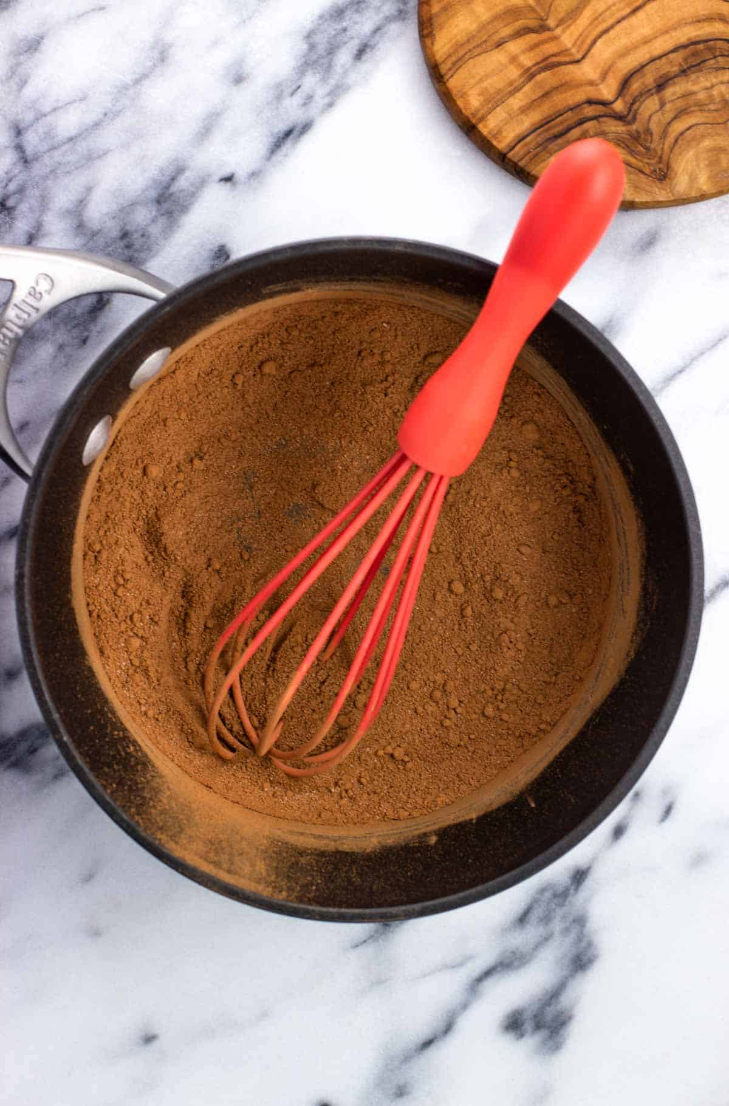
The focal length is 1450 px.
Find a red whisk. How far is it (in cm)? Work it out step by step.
Location: (426, 461)
Edge pixels: (258, 753), (607, 143)
Apparent span = sqrt((607 - 258)^2 + (753 - 143)^2) = 703 px
True span ≈ 20.1 cm
Distance from the camera = focal length * true span / apparent span = 1450 * 20.1 / 703 = 41.5 cm
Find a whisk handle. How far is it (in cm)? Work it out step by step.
Location: (514, 304)
Edge pixels: (425, 467), (607, 145)
Apparent span = sqrt((607 - 425)^2 + (467 - 145)^2) = 370 px
True span ≈ 10.4 cm
Distance from the camera = focal length * true span / apparent span = 1450 * 10.4 / 370 = 40.8 cm
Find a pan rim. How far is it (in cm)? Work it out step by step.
Location: (414, 906)
Edge pixels: (49, 436), (663, 729)
Apparent span = sqrt((663 - 49)^2 + (729 - 436)^2) = 680 px
True span ≈ 20.3 cm
Distance from the camera = focal length * true span / apparent span = 1450 * 20.3 / 680 = 43.3 cm
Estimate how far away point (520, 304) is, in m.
0.405
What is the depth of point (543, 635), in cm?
48.7
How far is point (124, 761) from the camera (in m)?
0.465
